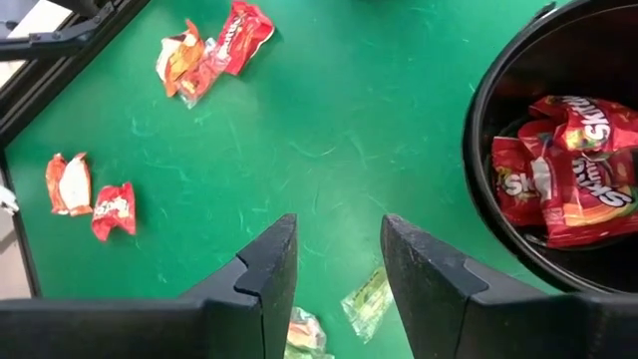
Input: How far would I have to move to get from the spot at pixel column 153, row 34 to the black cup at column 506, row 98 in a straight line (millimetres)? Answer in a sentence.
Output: The spot at pixel column 153, row 34 and the black cup at column 506, row 98 sit about 419 millimetres from each other.
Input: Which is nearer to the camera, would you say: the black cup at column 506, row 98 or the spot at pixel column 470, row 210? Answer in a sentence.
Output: Between the black cup at column 506, row 98 and the spot at pixel column 470, row 210, the one more in the foreground is the black cup at column 506, row 98.
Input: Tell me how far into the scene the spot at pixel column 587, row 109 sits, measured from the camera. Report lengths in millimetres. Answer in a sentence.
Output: The spot at pixel column 587, row 109 appears at a camera distance of 199 millimetres.
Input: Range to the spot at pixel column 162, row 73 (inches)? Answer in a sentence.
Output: The spot at pixel column 162, row 73 appears at a camera distance of 15 inches.
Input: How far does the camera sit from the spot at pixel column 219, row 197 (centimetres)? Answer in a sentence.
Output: The distance from the camera to the spot at pixel column 219, row 197 is 35 centimetres.
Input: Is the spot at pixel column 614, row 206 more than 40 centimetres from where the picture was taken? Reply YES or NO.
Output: NO
